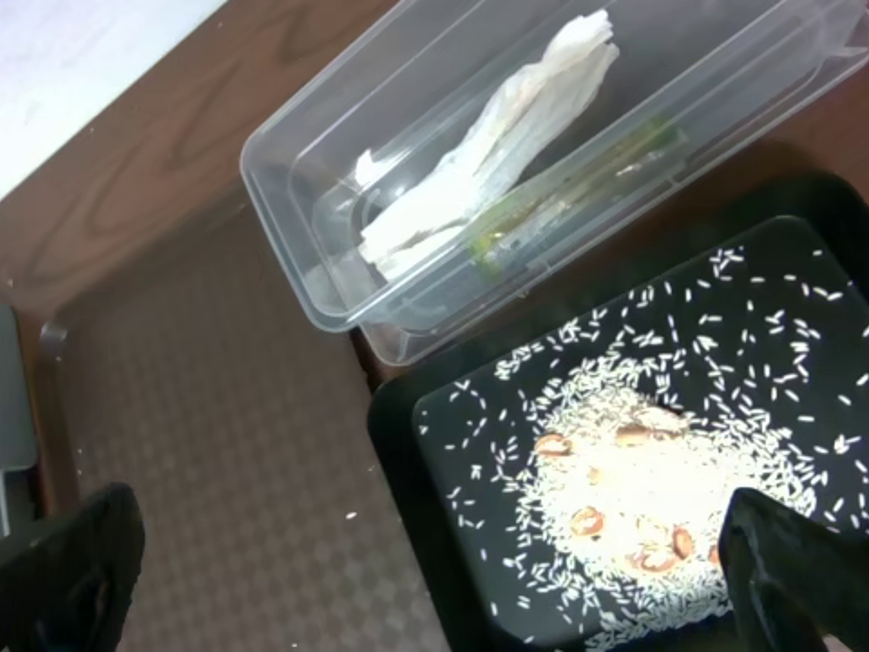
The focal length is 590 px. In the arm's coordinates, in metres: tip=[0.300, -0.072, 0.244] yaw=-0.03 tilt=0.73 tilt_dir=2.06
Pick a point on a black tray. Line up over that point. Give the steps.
Black tray: pixel (864, 256)
Spot straight below the gripper: (610, 467)
Offset right in the picture ≈ 0.122 m
Offset up in the picture ≈ 0.101 m
Picture right, in the arm's axes = (cos(yaw), sin(yaw)) = (cos(-0.03), sin(-0.03)) = (1.000, -0.030)
Picture up, in the arm's axes = (-sin(yaw), cos(yaw)) = (0.030, 1.000)
Move = offset right * picture right + offset up * picture up = 0.122 * (1.000, -0.030) + 0.101 * (0.030, 1.000) = (0.125, 0.097) m
Target = tip + move = (0.300, -0.072) + (0.125, 0.097) = (0.425, 0.025) m
Length of the move = sqrt(0.125^2 + 0.097^2) = 0.158 m
Lined up already (within 0.02 m)? 0.158 >= 0.02, so no
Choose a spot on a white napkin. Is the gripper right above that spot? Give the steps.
White napkin: pixel (484, 145)
Spot straight below the gripper: (610, 467)
Offset right in the picture ≈ -0.063 m
Offset up in the picture ≈ 0.189 m
Picture right, in the arm's axes = (cos(yaw), sin(yaw)) = (cos(-0.03), sin(-0.03)) = (1.000, -0.030)
Picture up, in the arm's axes = (-sin(yaw), cos(yaw)) = (0.030, 1.000)
Move = offset right * picture right + offset up * picture up = -0.063 * (1.000, -0.030) + 0.189 * (0.030, 1.000) = (-0.057, 0.191) m
Target = tip + move = (0.300, -0.072) + (-0.057, 0.191) = (0.243, 0.119) m
Length of the move = sqrt((-0.057)^2 + 0.191^2) = 0.199 m
Lined up (within 0.02 m)? 0.199 >= 0.02, so no
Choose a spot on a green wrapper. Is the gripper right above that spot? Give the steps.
Green wrapper: pixel (565, 189)
Spot straight below the gripper: (610, 467)
Offset right in the picture ≈ -0.012 m
Offset up in the picture ≈ 0.148 m
Picture right, in the arm's axes = (cos(yaw), sin(yaw)) = (cos(-0.03), sin(-0.03)) = (1.000, -0.030)
Picture up, in the arm's axes = (-sin(yaw), cos(yaw)) = (0.030, 1.000)
Move = offset right * picture right + offset up * picture up = -0.012 * (1.000, -0.030) + 0.148 * (0.030, 1.000) = (-0.008, 0.148) m
Target = tip + move = (0.300, -0.072) + (-0.008, 0.148) = (0.292, 0.076) m
Length of the move = sqrt((-0.008)^2 + 0.148^2) = 0.148 m
Lined up (within 0.02 m)? 0.148 >= 0.02, so no
